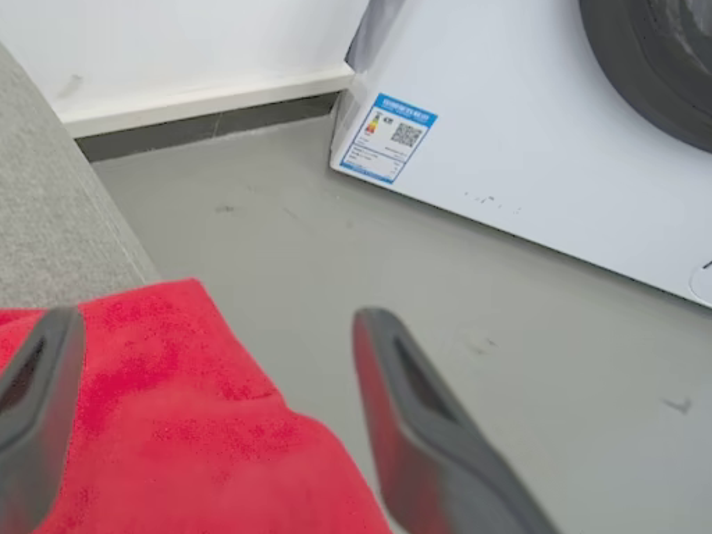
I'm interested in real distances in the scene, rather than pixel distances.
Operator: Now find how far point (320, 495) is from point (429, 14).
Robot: ~709 millimetres
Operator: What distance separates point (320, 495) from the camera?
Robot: ~176 millimetres
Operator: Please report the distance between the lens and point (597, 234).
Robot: ~1011 millimetres
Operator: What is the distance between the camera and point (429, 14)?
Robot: ~793 millimetres
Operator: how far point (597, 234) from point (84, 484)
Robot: ~943 millimetres
